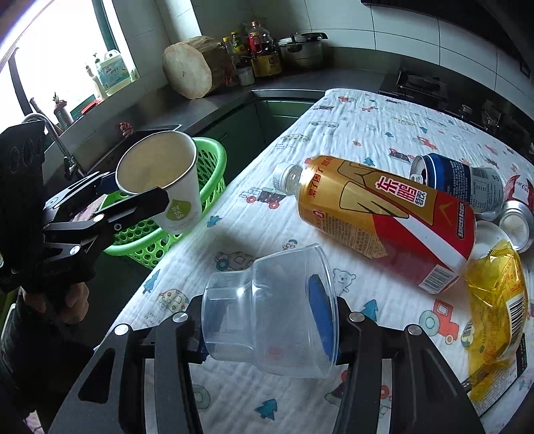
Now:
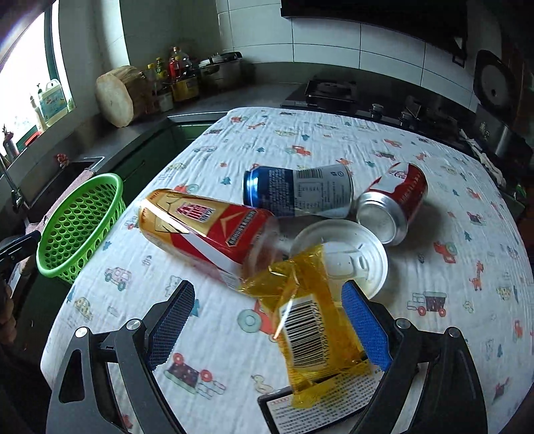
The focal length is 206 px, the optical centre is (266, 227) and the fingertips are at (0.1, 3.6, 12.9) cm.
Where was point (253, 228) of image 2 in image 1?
[469, 222]
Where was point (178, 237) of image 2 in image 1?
[388, 221]
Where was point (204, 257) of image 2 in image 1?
[425, 250]
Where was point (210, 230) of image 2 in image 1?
[433, 217]
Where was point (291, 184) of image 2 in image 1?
[469, 180]
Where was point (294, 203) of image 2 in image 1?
[469, 200]
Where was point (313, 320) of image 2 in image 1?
[521, 316]
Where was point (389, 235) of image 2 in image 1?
[522, 243]
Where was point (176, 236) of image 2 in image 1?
[385, 219]
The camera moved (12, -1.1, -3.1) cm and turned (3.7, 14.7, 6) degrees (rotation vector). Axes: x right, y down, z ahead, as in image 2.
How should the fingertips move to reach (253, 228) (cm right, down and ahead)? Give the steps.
Same point in image 1: (469, 222)
Lens distortion: too large to triangulate
Estimated depth ≈ 15.0 cm
Right of the camera = (x - centre x) * depth / focal length = (253 - 266) * 15.0 / 206 = -0.9 cm
Down from the camera = (y - centre y) * depth / focal length = (228 - 227) * 15.0 / 206 = 0.1 cm
From the fingertips = (right, down, depth) - fingertips = (-0.9, 0.1, 15.0) - (0.1, 3.6, 12.9) = (-1.0, -3.5, 2.1) cm
Between the fingers? no
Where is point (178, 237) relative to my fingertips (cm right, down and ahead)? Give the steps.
Same point in image 1: (388, 221)
Lens distortion: too large to triangulate
Estimated depth ≈ 16.1 cm
Right of the camera ≈ -7.3 cm
Down from the camera ≈ 0.9 cm
From the fingertips = (right, down, depth) - fingertips = (-7.3, 0.9, 16.1) - (0.1, 3.6, 12.9) = (-7.4, -2.7, 3.2) cm
Between the fingers? no
